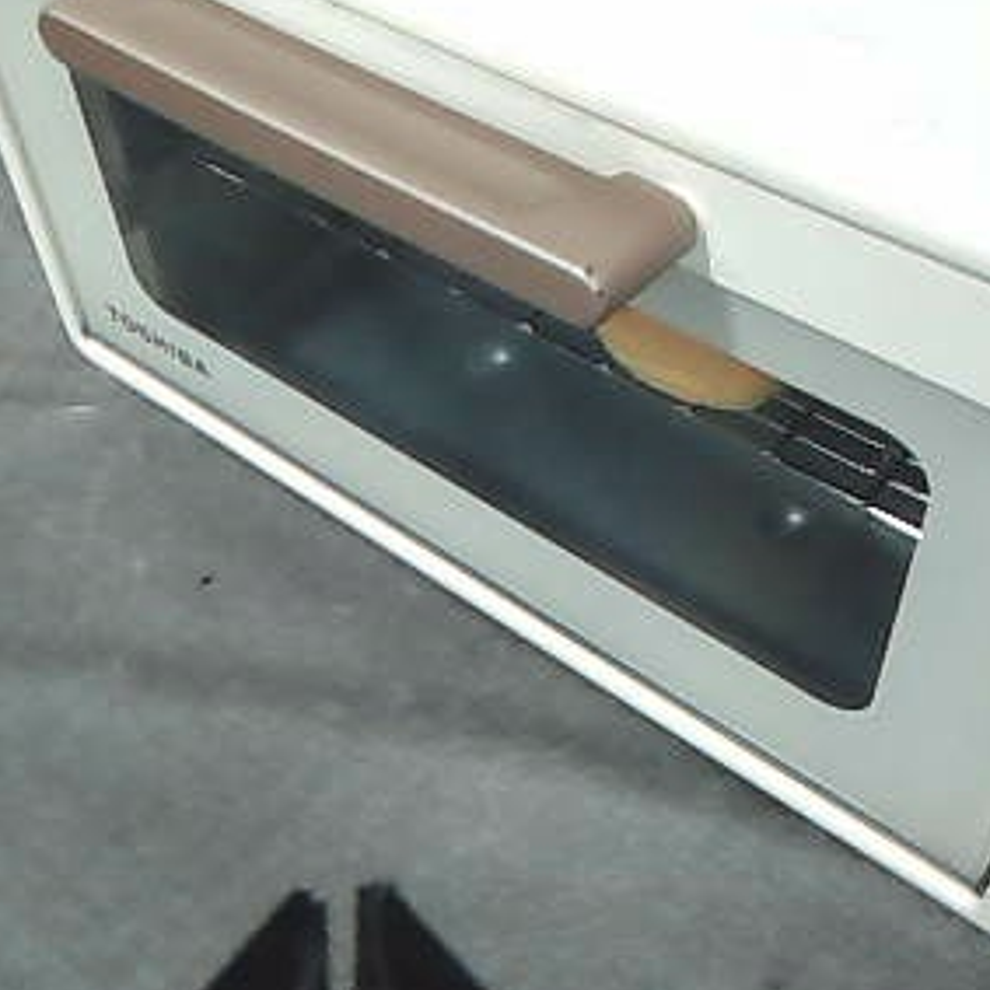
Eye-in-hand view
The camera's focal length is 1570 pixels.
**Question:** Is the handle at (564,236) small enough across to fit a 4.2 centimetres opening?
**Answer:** Yes

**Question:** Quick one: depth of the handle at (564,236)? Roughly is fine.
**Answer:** 0.25 metres

